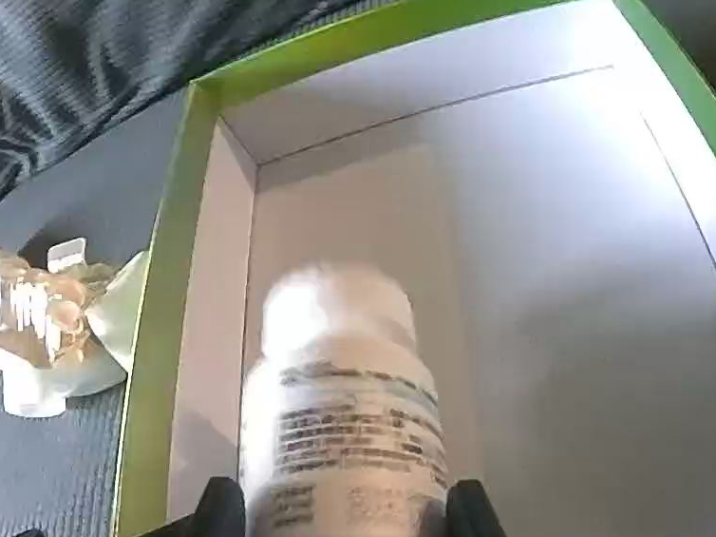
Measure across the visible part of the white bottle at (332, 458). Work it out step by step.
Real size ≈ 4.6 cm
Opposite edges: (240, 458), (444, 458)
Size in the image = 444 - 240 = 204 px
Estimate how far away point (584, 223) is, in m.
0.216
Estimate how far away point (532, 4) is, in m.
0.218
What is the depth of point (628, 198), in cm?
21.3
